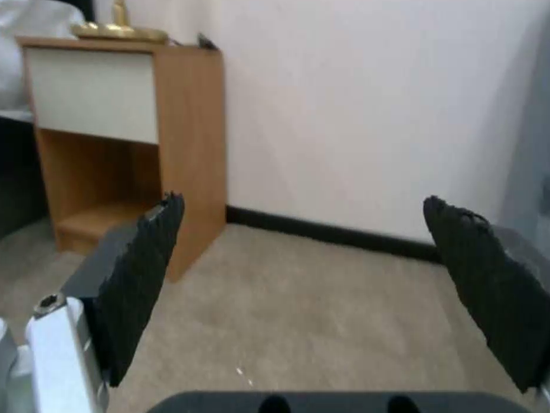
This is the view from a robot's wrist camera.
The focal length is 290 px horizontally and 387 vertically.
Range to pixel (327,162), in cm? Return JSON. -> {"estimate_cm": 88.9}
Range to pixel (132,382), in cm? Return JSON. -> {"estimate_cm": 51.9}
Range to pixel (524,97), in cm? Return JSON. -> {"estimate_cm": 70.0}
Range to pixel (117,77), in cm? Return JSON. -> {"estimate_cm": 64.1}
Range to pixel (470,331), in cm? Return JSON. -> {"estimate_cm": 66.2}
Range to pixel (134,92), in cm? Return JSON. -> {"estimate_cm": 64.1}
